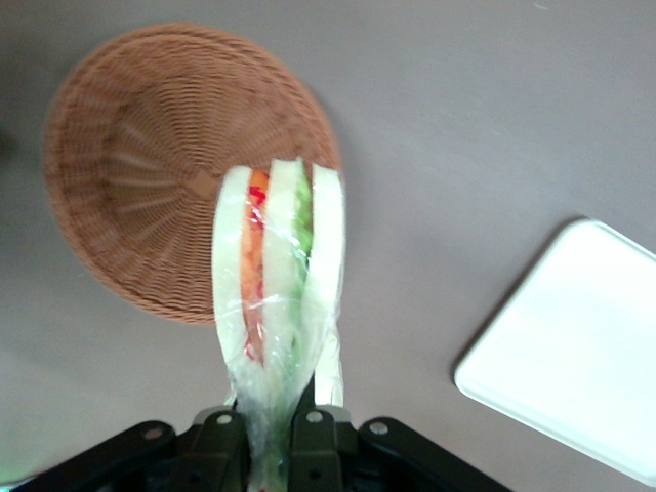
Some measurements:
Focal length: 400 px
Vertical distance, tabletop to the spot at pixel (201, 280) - 0.7 inches.
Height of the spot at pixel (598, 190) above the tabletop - 0.0 inches.
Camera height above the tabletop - 17.3 inches.
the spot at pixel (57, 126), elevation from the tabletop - 2.1 inches.
